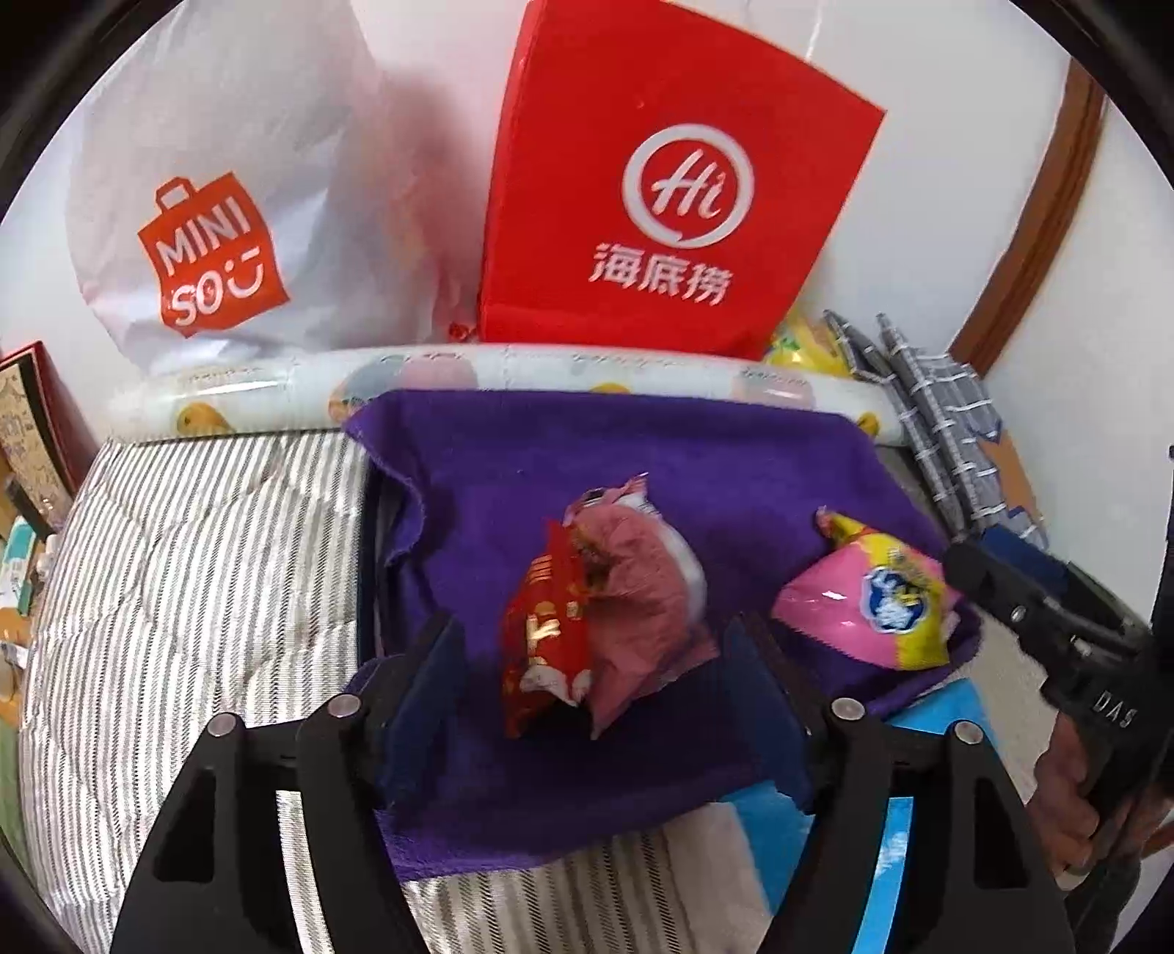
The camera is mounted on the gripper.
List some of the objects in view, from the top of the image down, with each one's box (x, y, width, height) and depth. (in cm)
- red paper bag: [481, 0, 402, 360], 21.8 cm
- yellow snack bag: [764, 308, 88, 69], 37.3 cm
- folded plaid fabric: [825, 311, 143, 226], 40.8 cm
- rolled patterned sheet: [110, 344, 795, 102], 20.4 cm
- purple cloth: [346, 390, 599, 490], 23.5 cm
- pink snack bag: [564, 475, 154, 263], 15.1 cm
- pink snack bag: [772, 509, 187, 162], 18.1 cm
- red snack bag: [501, 521, 90, 217], 12.6 cm

